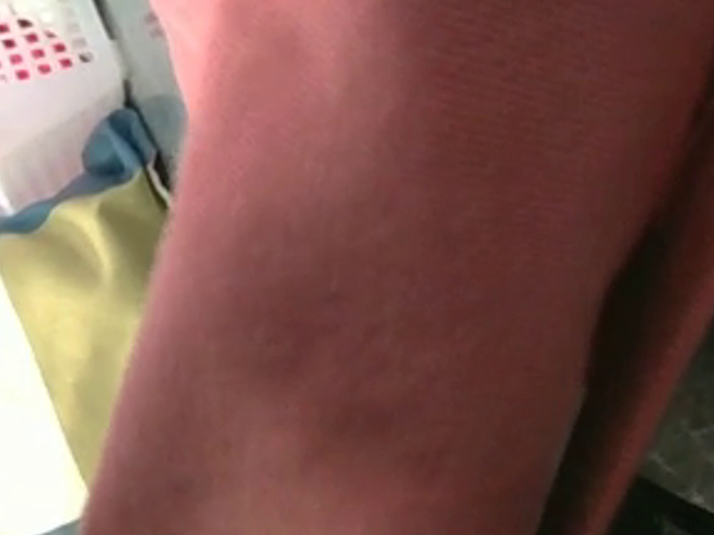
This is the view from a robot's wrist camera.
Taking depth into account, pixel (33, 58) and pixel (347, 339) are 551 millimetres apart.
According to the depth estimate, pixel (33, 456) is 581 millimetres from the camera.
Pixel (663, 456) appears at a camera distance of 178 millimetres.
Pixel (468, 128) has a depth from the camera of 74 millimetres.
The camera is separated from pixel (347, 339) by 82 millimetres.
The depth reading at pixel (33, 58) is 580 millimetres.
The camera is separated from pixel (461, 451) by 84 millimetres.
